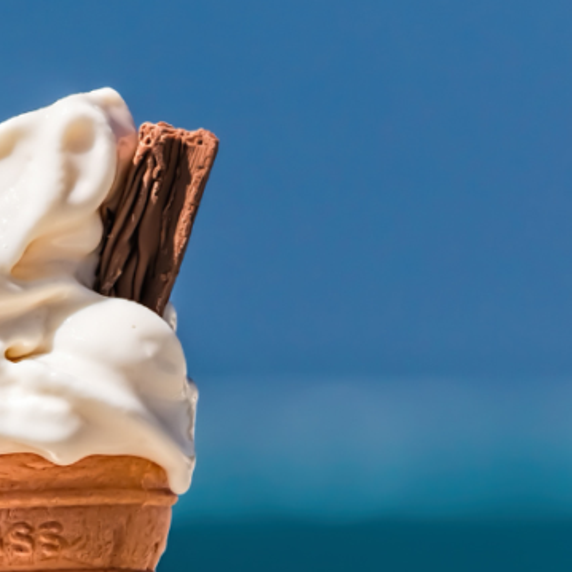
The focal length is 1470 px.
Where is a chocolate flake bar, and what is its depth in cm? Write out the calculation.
Location: (155, 214)
Endpoints: (126, 298), (184, 129)
Apparent size = √((184 - 126)² + (298 - 129)²) = 179 px
True size ≈ 3.6 cm
Distance from the camera = focal length × true size / apparent size = 1470 × 3.6 / 179 = 29.6 cm
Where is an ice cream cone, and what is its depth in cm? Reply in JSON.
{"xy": [53, 531], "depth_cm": 28.4}
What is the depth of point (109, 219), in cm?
29.4
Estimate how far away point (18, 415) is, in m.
0.273
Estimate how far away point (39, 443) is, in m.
0.272
